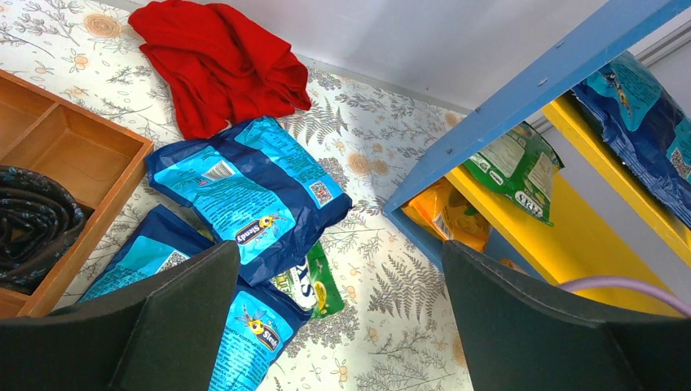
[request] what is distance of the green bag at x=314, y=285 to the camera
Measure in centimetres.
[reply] 41.6
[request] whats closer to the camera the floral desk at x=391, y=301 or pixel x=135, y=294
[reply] pixel x=135, y=294
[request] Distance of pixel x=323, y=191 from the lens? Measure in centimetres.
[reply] 43.8
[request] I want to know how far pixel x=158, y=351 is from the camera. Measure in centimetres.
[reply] 8.4
